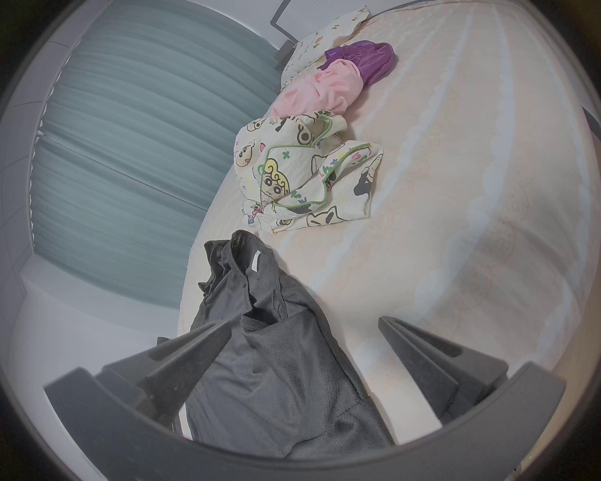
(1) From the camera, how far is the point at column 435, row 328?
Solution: Roughly 2.7 in
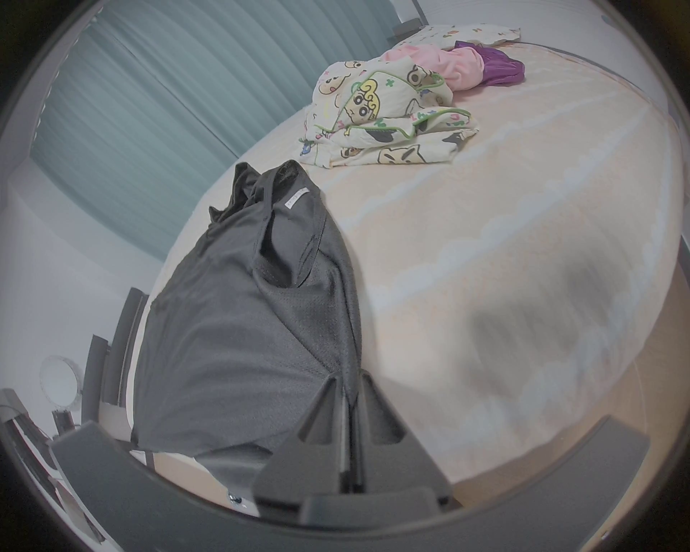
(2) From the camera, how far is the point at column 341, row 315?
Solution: Roughly 3.9 in
